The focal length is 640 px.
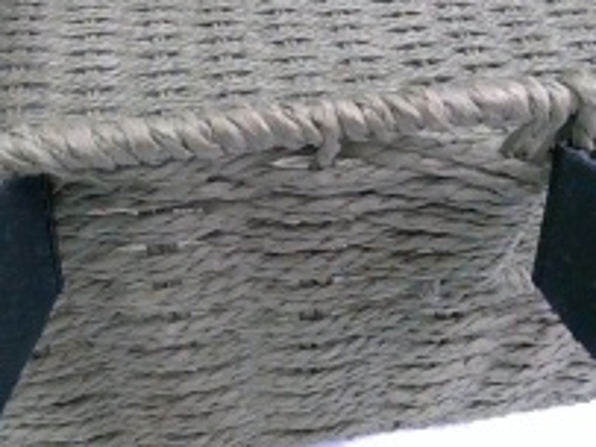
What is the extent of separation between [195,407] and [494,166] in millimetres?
91

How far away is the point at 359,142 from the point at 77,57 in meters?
0.182

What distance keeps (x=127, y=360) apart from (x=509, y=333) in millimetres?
89

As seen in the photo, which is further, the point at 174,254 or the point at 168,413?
the point at 168,413

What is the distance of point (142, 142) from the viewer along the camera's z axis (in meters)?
0.087

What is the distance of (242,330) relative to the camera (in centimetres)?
13.6

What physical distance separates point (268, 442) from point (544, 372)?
7.4 cm

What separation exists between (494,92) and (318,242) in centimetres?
3.6

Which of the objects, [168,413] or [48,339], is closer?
[48,339]

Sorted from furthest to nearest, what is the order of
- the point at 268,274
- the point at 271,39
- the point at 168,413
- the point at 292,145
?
the point at 271,39, the point at 168,413, the point at 268,274, the point at 292,145

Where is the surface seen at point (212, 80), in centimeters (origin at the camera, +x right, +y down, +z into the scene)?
(-3.3, -5.4, 24.2)

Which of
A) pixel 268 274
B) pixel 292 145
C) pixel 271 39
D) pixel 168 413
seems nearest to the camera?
pixel 292 145

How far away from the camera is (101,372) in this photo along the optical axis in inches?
5.40

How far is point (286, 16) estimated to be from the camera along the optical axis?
0.870 ft

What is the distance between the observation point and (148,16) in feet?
0.860

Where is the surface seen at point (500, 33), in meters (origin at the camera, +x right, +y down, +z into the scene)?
(0.080, -0.076, 0.261)

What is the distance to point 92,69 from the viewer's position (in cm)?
24.3

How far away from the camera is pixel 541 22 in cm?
26.6

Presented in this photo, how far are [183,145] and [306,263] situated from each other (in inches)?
1.39

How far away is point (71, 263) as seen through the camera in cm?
10.1

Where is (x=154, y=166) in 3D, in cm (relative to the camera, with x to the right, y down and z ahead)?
(-2.1, -0.8, 9.1)

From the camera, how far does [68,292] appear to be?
0.386 feet
